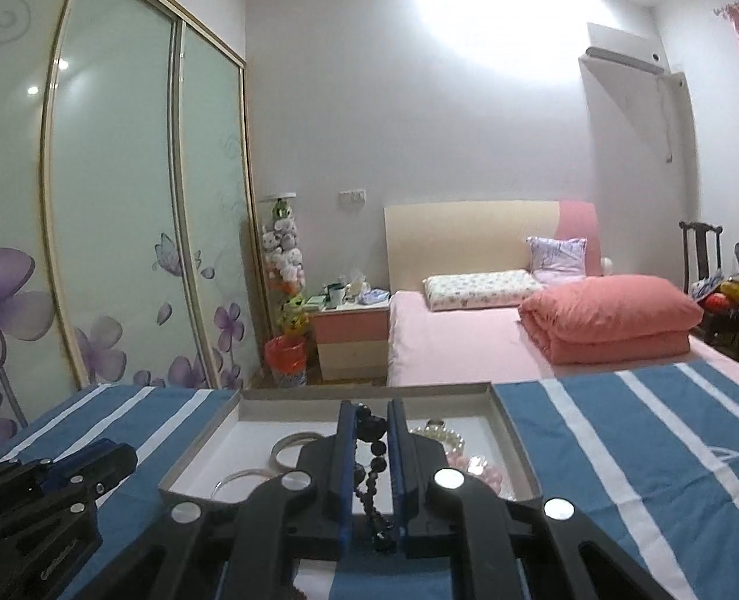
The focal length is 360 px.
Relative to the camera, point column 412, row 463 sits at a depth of 0.08 m.
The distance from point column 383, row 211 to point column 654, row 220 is 2.10 m.
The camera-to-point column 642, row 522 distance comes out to 0.18 m.
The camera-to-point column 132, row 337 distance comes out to 1.12 m.
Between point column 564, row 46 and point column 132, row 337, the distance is 3.16 m.
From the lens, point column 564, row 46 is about 1.86 m away.
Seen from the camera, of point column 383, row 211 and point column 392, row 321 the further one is point column 383, row 211.
